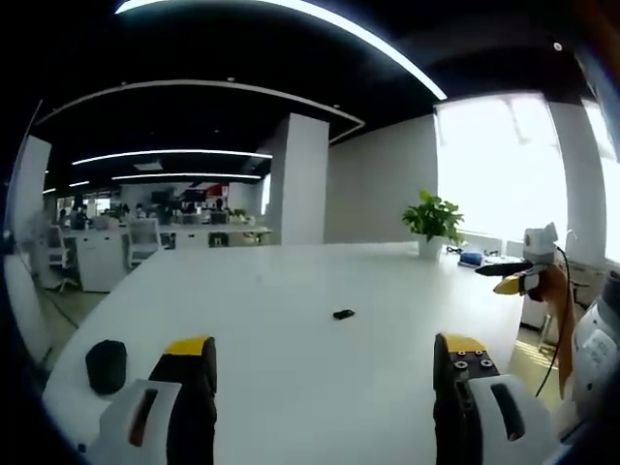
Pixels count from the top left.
Length of the straight line joining the surface at (384, 183) and the small black buckle at (343, 314)? Use a full sentence.
=> The surface at (384, 183) and the small black buckle at (343, 314) sit about 2983 millimeters from each other.
Length of the straight line joining the potted plant at (431, 223) and the white table at (291, 291)? Use a full sentence.
=> The potted plant at (431, 223) and the white table at (291, 291) sit about 832 millimeters from each other.
Length of the straight line joining the surface at (289, 215) and the surface at (238, 282)? Use a full sentence.
=> The surface at (289, 215) and the surface at (238, 282) sit about 2546 millimeters from each other.
Length of the straight line joining the surface at (293, 358) and the surface at (201, 242)? Use a full sentence.
=> The surface at (293, 358) and the surface at (201, 242) sit about 2299 millimeters from each other.
Length of the straight line joining the surface at (387, 334) and the surface at (359, 142)? Use a full sentence.
=> The surface at (387, 334) and the surface at (359, 142) sit about 3728 millimeters from each other.
